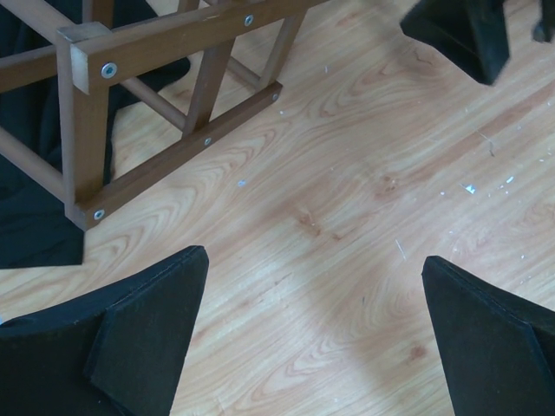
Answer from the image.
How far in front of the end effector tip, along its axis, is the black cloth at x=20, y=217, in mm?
138 mm.

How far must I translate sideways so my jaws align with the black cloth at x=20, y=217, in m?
Left: 0.287 m.

